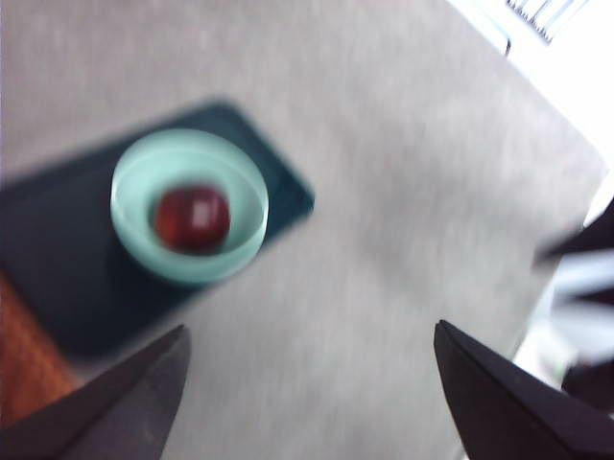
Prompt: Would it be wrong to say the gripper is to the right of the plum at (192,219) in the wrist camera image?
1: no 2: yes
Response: 1

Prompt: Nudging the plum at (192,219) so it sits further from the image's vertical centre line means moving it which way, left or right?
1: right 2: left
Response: 2

